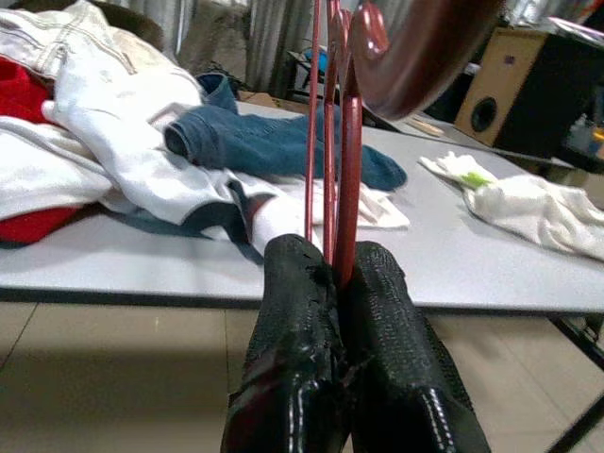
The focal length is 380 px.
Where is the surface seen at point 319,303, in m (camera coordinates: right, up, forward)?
(0.004, -0.014, 0.067)

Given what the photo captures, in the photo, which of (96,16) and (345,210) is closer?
(345,210)

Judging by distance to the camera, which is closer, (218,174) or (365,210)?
(218,174)

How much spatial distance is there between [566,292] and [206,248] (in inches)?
17.11

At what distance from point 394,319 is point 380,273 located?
1.3 centimetres

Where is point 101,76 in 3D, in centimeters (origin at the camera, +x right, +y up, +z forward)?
(-22.1, 16.6, 43.3)

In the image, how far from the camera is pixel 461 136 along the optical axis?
1220 millimetres

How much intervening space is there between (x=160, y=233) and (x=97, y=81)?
5.76 inches

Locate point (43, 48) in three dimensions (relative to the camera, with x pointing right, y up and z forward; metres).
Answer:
(-0.267, 0.185, 0.407)

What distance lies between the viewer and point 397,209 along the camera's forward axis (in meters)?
0.516

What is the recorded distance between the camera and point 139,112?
40.5 cm

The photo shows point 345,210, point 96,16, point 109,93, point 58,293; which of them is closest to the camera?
point 345,210

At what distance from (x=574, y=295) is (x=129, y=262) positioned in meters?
0.500

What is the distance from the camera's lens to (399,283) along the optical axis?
0.246 feet

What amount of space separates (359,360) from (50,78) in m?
0.460

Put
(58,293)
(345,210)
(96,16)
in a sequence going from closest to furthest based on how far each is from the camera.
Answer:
(345,210), (58,293), (96,16)

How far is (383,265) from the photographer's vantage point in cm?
7.8

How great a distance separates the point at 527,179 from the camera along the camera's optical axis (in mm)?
603

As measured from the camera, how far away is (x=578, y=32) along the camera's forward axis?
1115mm

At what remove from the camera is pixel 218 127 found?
376 mm

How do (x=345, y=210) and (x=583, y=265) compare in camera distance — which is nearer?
(x=345, y=210)

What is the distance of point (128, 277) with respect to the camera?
0.302 meters

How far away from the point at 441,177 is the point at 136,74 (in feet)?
1.862
